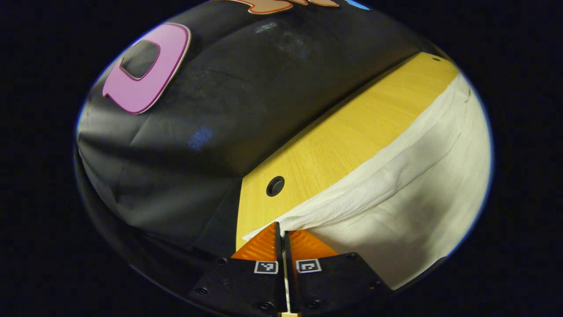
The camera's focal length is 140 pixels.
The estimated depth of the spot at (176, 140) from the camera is 0.270m.
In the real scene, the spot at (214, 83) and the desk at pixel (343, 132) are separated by 0.286m, point to point.
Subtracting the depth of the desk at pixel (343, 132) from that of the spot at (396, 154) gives -0.131m.
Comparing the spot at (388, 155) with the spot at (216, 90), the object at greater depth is the spot at (216, 90).
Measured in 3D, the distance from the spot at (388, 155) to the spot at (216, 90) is 0.320m.
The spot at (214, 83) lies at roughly 0.214m from the camera.
